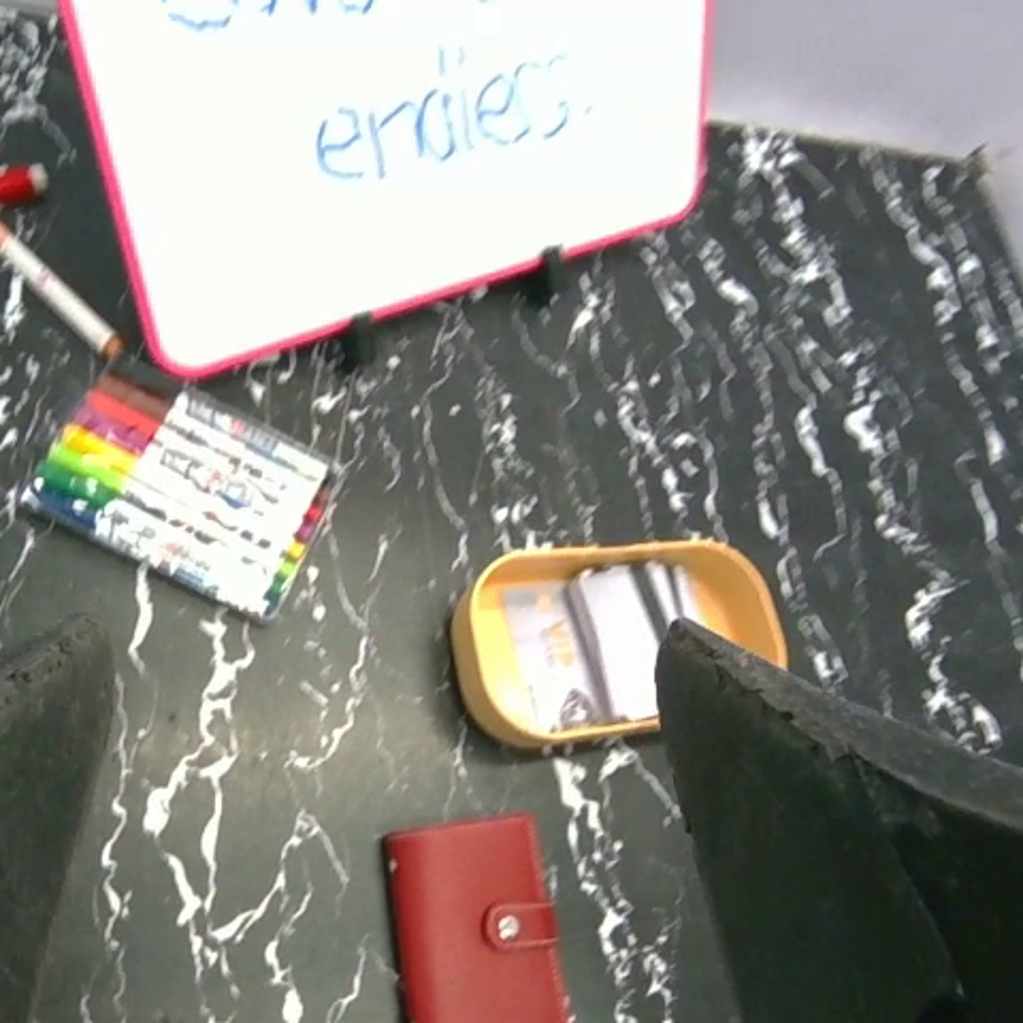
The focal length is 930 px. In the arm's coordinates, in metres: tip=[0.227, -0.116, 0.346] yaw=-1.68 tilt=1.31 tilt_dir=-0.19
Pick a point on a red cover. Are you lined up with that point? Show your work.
Red cover: at (469, 896)
Where the gripper would land if lowered vertically: (191, 829)
Error right in the image ≈ 0.133 m
Error up in the image ≈ -0.030 m
Image right, in the arm's axes = (cos(yaw), sin(yaw)) = (cos(-1.68), sin(-1.68)) = (-0.109, -0.994)
Image up, in the arm's axes = (-sin(yaw), cos(yaw)) = (0.994, -0.109)
Move = error right × image right + error up × image up = 0.133 × (-0.109, -0.994) + (-0.030) × (0.994, -0.109) = (-0.044, -0.129) m
New position = tip + move = (0.227, -0.116) + (-0.044, -0.129) = (0.183, -0.245) m
Length of the move = √((-0.044)² + (-0.129)²) = 0.136 m
Lined up (within 0.02 m)? 0.136 ≥ 0.02, so no
